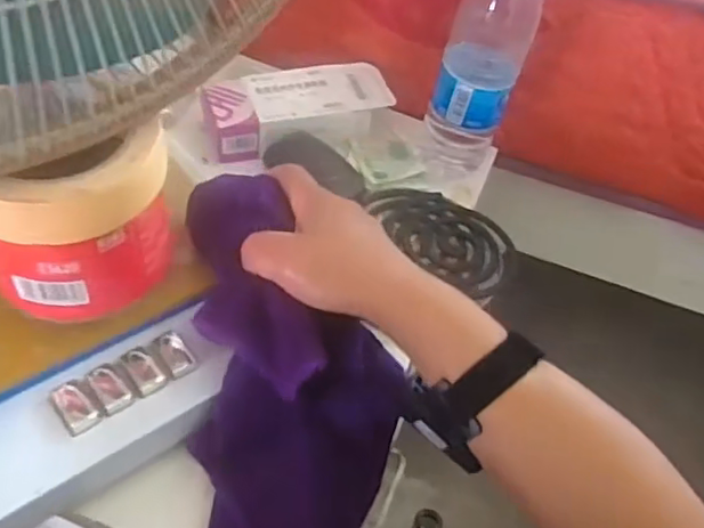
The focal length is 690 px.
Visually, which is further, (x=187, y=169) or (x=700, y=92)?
(x=700, y=92)

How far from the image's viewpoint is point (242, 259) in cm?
40.8

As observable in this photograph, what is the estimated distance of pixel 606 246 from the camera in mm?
922

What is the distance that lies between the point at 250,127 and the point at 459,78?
0.18 meters

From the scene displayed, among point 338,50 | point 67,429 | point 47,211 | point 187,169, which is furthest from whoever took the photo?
point 338,50

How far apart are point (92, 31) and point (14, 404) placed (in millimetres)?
214

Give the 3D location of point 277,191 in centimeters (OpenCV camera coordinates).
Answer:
(-4.6, -4.5, 43.0)

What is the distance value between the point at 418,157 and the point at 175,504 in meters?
0.37

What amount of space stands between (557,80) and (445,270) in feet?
0.74

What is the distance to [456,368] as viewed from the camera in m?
0.38

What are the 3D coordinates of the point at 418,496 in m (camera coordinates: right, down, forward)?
(0.090, 0.315, 0.937)

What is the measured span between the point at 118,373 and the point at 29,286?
74 millimetres

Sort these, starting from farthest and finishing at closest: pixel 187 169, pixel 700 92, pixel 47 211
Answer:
pixel 700 92 > pixel 187 169 > pixel 47 211

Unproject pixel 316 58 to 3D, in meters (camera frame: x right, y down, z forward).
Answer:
(-0.037, -0.213, 0.715)

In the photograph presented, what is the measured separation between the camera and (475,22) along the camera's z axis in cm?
53.8

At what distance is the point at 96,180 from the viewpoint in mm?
313

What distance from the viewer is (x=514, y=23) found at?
0.53 m

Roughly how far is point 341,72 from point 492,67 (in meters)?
0.16

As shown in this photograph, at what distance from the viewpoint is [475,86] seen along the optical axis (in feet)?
1.85

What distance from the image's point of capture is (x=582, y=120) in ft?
2.09

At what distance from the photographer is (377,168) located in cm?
61.6

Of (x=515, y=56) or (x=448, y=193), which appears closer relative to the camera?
(x=515, y=56)

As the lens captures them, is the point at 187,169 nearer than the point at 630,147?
Yes
